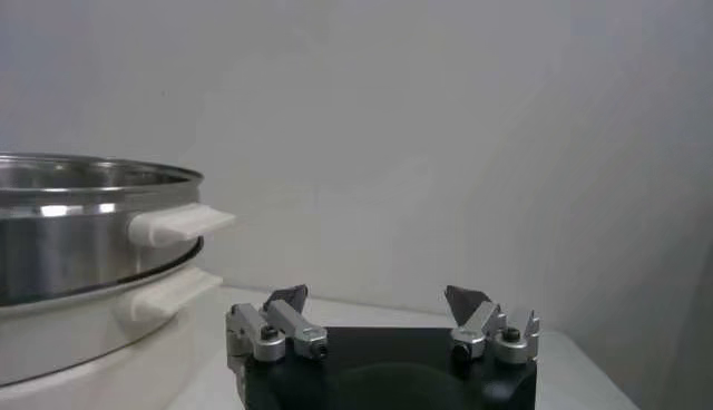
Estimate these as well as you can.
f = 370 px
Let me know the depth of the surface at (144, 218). approximately 10.7 in
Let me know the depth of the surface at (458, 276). approximately 24.3 in
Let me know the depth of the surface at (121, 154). approximately 26.0 in
